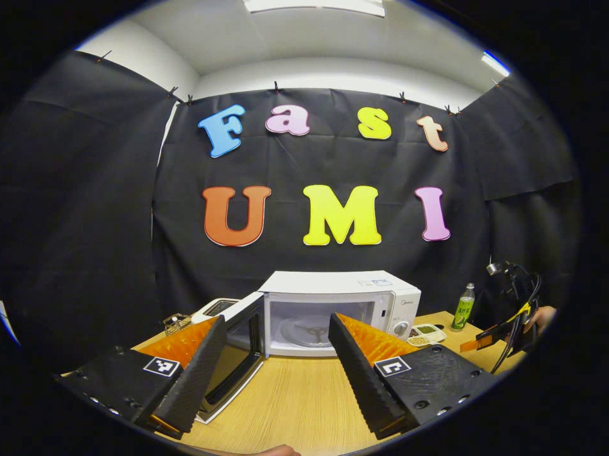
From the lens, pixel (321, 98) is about 909 millimeters away.
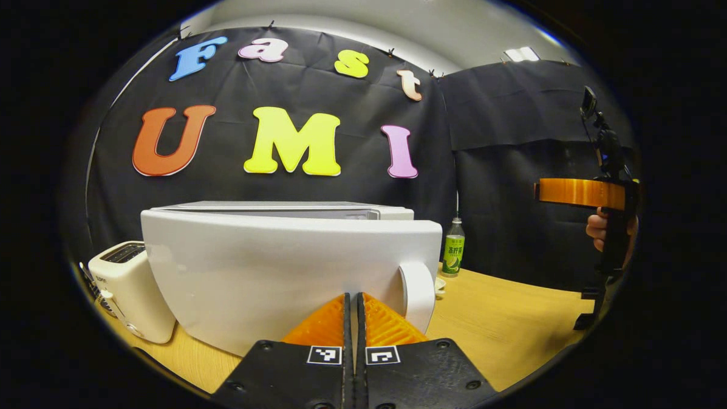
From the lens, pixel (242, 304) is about 113 millimeters away.
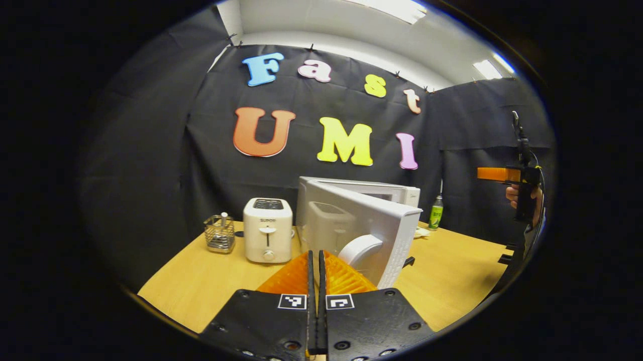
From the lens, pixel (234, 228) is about 556 millimeters away.
